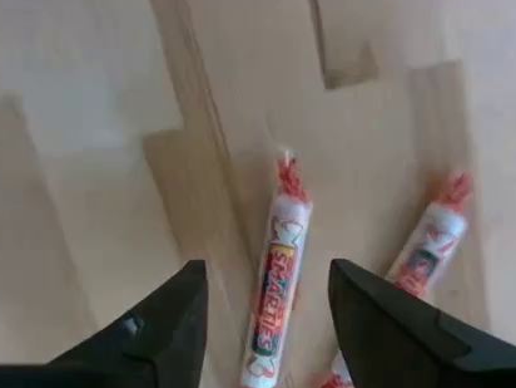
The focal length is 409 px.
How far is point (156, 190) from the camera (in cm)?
12.4
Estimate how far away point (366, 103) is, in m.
0.12
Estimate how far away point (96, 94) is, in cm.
11.7
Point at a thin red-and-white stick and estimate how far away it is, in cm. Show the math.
Pixel: (271, 288)
Edge pixels: (259, 289), (294, 295)
Apparent span = sqrt((294 - 259)^2 + (295 - 289)^2) = 36 px
Actual span ≈ 1.1 cm
Distance from the camera = focal length * actual span / apparent span = 409 * 1.1 / 36 = 12.5 cm
